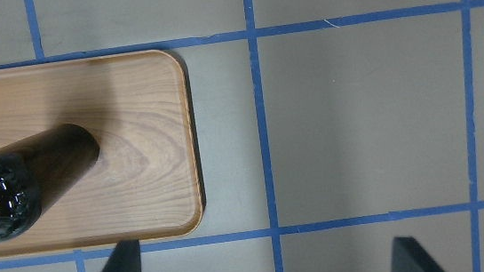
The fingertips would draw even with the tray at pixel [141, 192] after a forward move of 13 inches.
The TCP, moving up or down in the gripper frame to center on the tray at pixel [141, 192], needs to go 4 inches down.
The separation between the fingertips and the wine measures 9 inches.
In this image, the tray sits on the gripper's left.
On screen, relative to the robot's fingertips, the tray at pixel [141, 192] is higher.
